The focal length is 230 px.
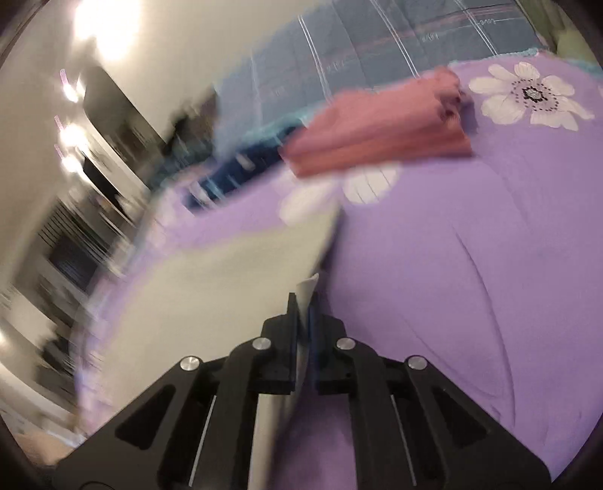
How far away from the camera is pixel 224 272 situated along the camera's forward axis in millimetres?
241

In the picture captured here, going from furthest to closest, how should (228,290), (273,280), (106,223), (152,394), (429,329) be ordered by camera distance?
(106,223) > (228,290) > (273,280) > (429,329) > (152,394)

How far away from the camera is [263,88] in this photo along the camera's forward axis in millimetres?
824

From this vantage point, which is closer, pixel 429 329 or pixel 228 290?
pixel 429 329

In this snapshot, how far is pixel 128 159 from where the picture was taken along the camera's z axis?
9.240 feet

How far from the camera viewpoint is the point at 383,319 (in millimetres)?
111

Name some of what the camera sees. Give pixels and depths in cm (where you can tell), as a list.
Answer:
- folded pink garment (381, 127): 19.4 cm
- blue checked quilt (377, 41)

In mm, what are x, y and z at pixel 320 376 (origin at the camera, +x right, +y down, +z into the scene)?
(6, 47, 70)

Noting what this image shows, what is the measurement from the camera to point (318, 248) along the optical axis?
0.173 metres

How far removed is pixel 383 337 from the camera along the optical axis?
4.10 inches

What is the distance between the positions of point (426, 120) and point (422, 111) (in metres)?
0.018

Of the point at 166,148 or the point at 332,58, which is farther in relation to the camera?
the point at 166,148

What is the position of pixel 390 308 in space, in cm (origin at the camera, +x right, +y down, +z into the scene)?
(4.7, 3.6, 11.3)

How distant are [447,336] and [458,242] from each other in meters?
0.055

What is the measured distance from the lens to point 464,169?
14.4 centimetres

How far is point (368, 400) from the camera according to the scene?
0.175 ft

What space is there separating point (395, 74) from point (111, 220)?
4.704m

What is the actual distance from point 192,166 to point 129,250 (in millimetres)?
551
